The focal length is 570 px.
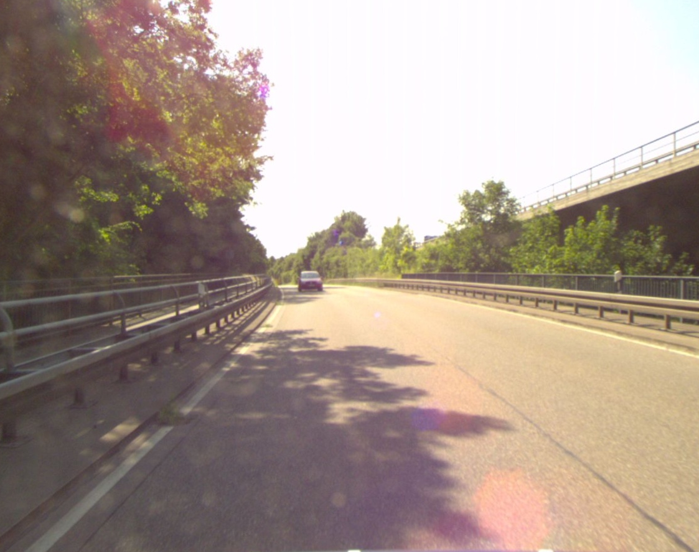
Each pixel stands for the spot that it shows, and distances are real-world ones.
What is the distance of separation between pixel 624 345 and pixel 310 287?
3152cm

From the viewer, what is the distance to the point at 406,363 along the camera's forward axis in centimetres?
978

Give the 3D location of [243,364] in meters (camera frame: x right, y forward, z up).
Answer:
(-1.82, 9.91, -1.54)

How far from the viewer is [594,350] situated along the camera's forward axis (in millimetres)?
10458

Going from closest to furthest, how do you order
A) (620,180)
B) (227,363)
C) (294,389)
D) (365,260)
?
(294,389), (227,363), (620,180), (365,260)

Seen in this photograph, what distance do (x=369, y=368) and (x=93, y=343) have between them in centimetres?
610

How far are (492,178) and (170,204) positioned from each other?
1796 cm

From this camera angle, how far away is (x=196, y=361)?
9.80 metres

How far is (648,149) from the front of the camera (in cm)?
2510

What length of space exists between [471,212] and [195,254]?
16.3 m

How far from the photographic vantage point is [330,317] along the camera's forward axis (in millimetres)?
18278

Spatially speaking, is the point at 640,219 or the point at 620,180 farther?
the point at 640,219

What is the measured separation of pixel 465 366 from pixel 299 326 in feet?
25.2

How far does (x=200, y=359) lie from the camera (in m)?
10.1

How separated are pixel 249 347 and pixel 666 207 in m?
26.6

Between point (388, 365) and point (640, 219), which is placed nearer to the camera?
point (388, 365)

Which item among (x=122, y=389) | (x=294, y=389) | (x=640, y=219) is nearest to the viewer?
(x=122, y=389)

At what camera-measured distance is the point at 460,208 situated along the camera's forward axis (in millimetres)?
34312

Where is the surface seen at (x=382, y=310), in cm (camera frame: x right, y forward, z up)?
(130, 2199, -133)

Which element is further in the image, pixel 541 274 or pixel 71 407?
pixel 541 274

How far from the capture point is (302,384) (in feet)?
26.8

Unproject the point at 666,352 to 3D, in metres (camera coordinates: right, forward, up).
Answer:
(5.39, 9.56, -1.30)

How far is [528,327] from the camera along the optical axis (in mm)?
14251
